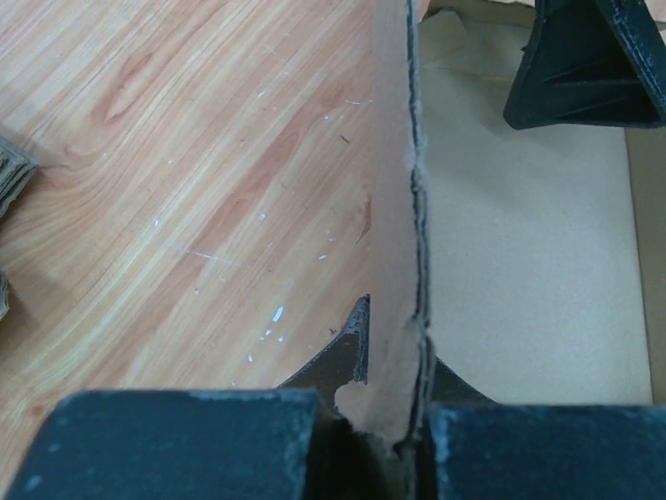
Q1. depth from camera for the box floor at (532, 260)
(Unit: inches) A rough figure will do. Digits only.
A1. 9

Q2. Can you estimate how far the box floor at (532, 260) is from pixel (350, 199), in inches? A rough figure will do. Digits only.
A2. 4

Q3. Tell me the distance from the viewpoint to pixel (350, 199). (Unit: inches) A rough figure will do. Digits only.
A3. 10

